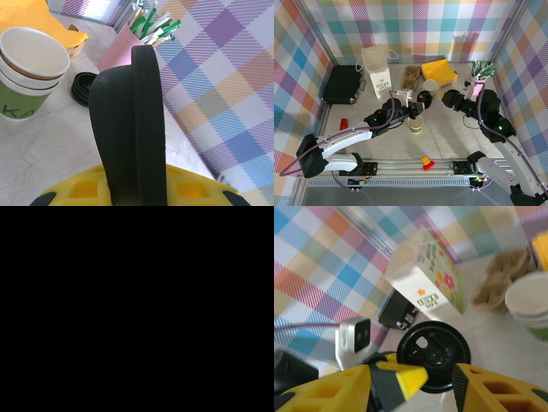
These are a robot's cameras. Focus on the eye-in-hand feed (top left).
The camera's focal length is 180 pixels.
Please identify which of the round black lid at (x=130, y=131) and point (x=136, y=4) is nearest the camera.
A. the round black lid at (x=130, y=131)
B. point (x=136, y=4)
A
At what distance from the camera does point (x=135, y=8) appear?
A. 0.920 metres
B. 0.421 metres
B
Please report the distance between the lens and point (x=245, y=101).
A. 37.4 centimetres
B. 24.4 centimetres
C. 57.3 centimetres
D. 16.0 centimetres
C
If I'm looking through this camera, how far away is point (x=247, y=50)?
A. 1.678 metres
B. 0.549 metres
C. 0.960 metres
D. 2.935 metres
B
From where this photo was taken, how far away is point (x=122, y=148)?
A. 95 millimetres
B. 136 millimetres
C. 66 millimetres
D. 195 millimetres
C
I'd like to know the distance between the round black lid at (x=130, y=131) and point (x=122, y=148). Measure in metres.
0.007 metres
